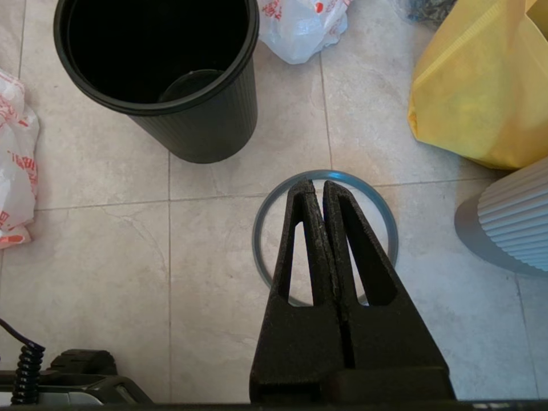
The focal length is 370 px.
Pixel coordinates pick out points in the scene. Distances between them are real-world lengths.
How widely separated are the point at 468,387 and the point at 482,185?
1.152ft

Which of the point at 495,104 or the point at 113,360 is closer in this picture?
the point at 495,104

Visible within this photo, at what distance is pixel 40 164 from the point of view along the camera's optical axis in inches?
28.24

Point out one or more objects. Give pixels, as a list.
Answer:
- hoop (394, 240)

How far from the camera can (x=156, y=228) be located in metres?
0.678

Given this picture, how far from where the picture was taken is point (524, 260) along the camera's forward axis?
1.740ft

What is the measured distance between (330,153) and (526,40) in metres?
0.355

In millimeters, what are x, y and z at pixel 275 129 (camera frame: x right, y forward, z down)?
(2, 701, -146)

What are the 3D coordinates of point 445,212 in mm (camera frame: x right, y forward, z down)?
(310, 649, 13)

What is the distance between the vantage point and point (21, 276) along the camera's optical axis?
0.676 metres

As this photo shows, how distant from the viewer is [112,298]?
2.158ft

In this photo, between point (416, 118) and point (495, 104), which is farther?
point (416, 118)

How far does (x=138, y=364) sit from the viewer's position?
0.632 m

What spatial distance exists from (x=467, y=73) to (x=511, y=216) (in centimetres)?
22.0

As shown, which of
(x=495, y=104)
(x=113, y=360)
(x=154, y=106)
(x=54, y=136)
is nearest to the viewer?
(x=154, y=106)

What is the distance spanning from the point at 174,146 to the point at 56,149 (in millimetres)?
284

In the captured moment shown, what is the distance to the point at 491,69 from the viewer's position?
49.5cm

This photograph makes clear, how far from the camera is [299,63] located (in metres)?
0.699
